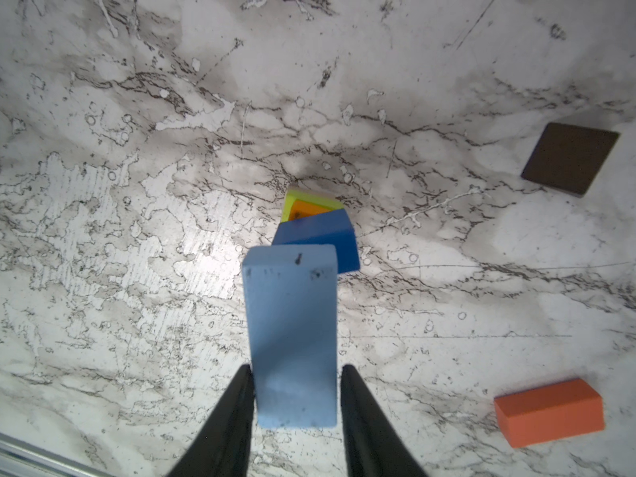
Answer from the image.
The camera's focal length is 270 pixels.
**Question:** Gripper-to-light blue block @ 290,322 alignment offset, please.
A. left 0.1 cm and down 2.7 cm B. left 0.1 cm and up 2.7 cm
**Answer:** B

